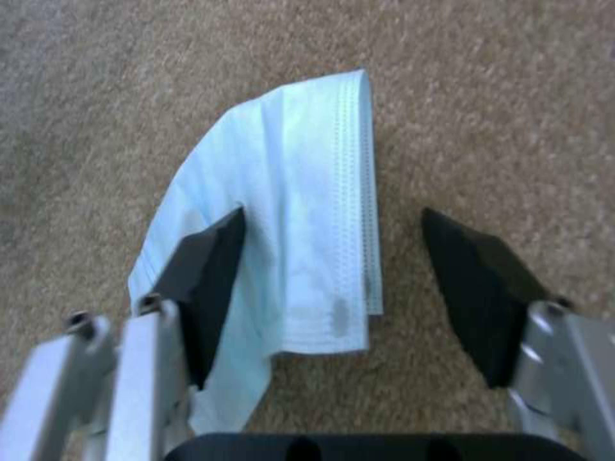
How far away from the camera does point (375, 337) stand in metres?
0.13

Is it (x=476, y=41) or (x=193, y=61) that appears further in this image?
(x=193, y=61)

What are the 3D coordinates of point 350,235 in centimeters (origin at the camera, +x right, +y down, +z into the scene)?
(1.5, 0.1, 11.2)

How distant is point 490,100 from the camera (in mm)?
133

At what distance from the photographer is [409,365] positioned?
124mm

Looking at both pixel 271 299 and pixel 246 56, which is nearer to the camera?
pixel 271 299

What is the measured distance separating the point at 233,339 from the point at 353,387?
0.05 m

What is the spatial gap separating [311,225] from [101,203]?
0.411ft

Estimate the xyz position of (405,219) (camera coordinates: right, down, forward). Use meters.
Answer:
(0.042, -0.003, 0.133)

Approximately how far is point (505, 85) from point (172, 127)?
163mm

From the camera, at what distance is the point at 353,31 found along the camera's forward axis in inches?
6.11

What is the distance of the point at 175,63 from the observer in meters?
0.18

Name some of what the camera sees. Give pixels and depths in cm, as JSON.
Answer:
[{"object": "mask", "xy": [308, 191], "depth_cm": 12.1}]

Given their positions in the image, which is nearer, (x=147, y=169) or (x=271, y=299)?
(x=271, y=299)

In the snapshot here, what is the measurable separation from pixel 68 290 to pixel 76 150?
63mm

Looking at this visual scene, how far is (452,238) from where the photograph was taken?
107mm

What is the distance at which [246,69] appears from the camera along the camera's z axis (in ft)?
0.55

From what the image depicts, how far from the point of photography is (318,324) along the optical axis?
0.11m
